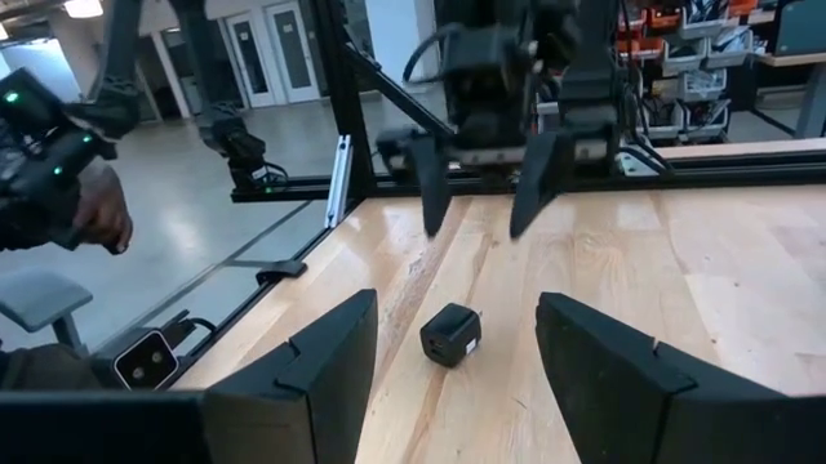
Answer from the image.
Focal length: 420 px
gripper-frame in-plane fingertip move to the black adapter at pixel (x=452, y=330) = right 0.019 metres, down 0.121 metres
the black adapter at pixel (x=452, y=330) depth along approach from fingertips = 0.176 metres
